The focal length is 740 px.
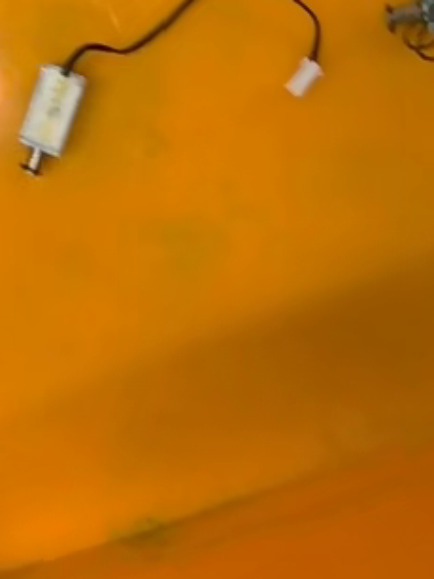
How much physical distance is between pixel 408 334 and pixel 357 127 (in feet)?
0.202

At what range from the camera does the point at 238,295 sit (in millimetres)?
215

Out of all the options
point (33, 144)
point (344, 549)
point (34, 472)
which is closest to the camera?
point (33, 144)

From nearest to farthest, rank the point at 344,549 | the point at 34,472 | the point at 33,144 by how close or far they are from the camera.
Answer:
the point at 33,144 < the point at 344,549 < the point at 34,472

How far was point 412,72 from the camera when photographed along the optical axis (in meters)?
0.201

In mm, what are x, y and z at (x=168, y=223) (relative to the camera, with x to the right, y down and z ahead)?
(-14, -18, 207)

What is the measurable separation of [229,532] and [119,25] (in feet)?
0.492

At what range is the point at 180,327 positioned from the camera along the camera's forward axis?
21.6cm

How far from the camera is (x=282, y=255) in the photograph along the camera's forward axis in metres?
0.212

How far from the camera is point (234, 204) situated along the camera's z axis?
20.7 cm

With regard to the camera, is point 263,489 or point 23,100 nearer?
point 23,100

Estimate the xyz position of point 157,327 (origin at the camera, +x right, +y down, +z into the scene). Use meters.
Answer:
(-0.017, 0.011, 0.215)

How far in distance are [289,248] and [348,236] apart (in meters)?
0.016

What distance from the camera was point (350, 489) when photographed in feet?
0.751

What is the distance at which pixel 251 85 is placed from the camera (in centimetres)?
19.8

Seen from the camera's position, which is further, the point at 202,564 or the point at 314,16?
the point at 202,564

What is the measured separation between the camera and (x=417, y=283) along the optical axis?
0.715ft

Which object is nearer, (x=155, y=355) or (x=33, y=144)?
(x=33, y=144)

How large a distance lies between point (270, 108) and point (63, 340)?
0.087 meters

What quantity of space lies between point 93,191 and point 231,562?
4.48 inches

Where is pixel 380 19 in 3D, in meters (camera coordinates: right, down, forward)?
(0.040, -0.068, 0.196)

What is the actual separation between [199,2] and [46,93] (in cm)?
4.5

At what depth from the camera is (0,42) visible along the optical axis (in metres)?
0.189
